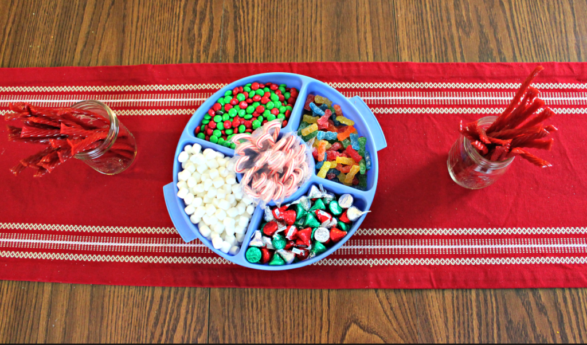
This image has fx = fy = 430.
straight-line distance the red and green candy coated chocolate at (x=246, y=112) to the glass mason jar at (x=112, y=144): 19.3 centimeters.
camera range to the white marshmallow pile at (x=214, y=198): 61.7 centimeters.
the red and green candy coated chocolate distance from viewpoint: 64.4 centimeters.
